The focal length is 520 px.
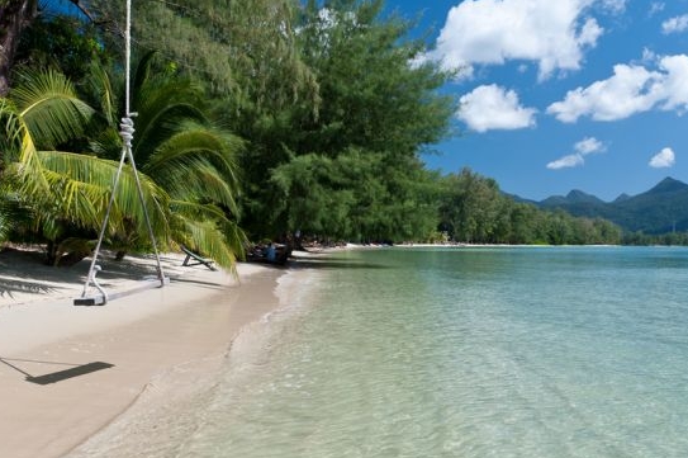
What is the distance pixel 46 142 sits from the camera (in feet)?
34.0

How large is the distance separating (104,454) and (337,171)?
19.4 meters

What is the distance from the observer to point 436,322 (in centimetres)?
968

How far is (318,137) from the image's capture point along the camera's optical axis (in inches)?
945

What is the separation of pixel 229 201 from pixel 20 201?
572cm

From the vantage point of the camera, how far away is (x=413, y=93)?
24.8m

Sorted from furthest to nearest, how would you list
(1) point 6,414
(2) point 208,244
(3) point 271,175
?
(3) point 271,175 → (2) point 208,244 → (1) point 6,414

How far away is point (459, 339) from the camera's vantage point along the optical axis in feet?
26.7

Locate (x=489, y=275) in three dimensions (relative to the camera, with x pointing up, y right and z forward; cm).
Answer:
(-213, 659, 2338)

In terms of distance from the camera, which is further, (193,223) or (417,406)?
(193,223)

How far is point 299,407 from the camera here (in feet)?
15.1

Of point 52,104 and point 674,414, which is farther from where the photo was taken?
point 52,104

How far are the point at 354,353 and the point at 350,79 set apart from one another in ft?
62.8

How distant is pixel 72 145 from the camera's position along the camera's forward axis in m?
12.6

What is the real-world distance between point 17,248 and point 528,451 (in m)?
15.2

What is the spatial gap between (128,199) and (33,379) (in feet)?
17.1

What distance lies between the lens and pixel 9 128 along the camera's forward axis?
7389 millimetres

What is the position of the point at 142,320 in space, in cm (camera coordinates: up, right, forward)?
(-149, -328, 836)

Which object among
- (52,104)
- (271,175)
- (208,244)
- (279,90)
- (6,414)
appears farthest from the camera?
(271,175)

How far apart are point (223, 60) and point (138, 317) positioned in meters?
7.87

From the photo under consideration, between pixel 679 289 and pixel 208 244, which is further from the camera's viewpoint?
pixel 679 289

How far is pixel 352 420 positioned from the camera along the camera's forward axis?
4357 mm

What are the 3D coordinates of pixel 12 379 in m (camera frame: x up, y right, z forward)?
(-1.36, -2.98, 4.61)
